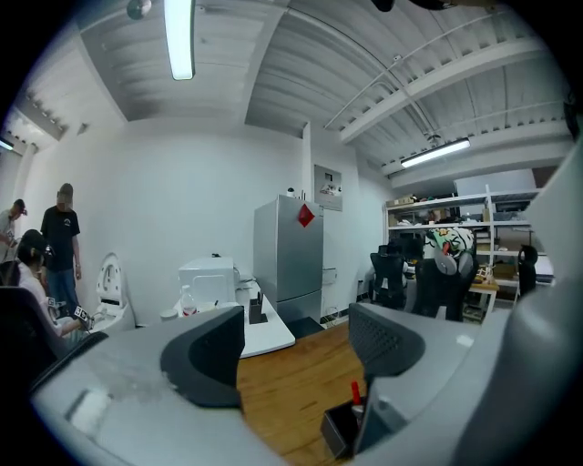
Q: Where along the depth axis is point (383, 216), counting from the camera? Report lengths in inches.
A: 102.2 inches
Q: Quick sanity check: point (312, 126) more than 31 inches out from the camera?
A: yes
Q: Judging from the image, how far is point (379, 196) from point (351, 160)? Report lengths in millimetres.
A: 1155 millimetres
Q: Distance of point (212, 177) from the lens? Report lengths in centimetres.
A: 128.3 centimetres
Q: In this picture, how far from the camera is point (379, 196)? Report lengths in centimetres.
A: 257.0 centimetres
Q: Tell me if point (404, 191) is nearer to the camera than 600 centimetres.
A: yes
